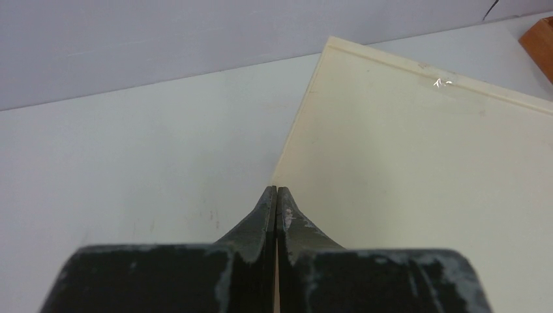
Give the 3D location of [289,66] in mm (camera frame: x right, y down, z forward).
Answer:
(15, -156, 480)

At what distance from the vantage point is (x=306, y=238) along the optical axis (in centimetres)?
8.1

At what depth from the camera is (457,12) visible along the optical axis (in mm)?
486

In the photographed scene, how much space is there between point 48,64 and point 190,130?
0.207m

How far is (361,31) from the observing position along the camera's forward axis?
47.2 centimetres

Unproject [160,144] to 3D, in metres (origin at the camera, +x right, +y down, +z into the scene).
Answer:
(-0.181, -0.019, 0.420)

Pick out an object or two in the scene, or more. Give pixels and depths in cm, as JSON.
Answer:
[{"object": "chest", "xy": [418, 183], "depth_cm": 15.7}]

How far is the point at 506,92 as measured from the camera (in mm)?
177

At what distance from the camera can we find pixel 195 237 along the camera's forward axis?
0.370 m

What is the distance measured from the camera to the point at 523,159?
0.532 ft

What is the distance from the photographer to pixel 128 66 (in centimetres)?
42.1

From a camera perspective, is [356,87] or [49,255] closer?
[356,87]

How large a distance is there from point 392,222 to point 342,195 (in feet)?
0.096

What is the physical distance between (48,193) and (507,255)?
0.505 metres

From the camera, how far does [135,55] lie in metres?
0.406

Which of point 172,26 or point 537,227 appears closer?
point 537,227

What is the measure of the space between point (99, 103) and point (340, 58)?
0.420 m

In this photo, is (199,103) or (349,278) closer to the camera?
(349,278)
